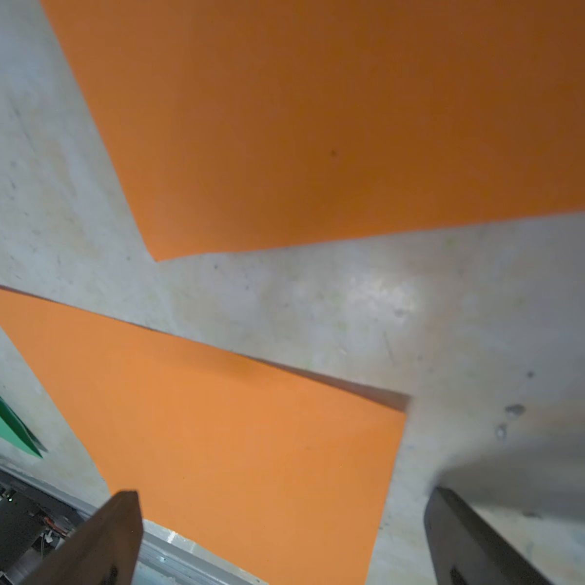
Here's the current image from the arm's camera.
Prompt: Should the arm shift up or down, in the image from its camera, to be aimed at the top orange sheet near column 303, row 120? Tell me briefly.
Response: Up, in the camera frame.

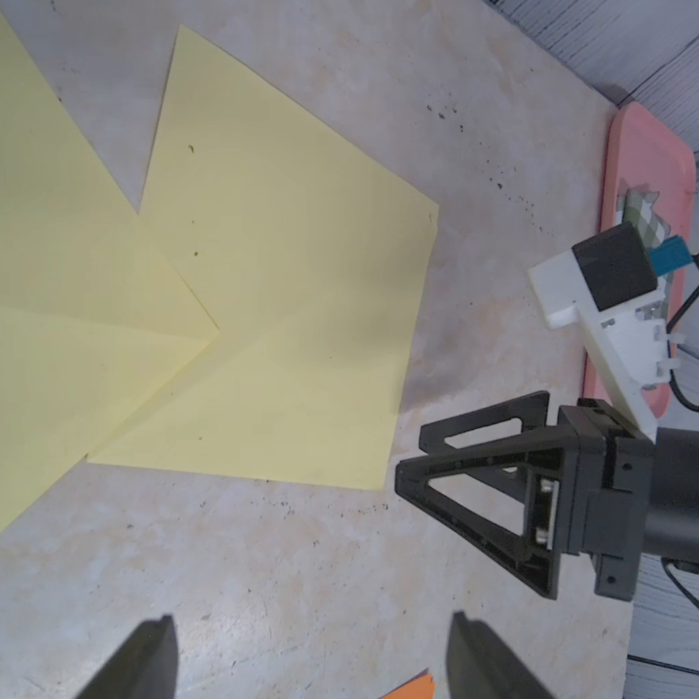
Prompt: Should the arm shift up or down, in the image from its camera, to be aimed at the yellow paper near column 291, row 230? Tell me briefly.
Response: Up, in the camera frame.

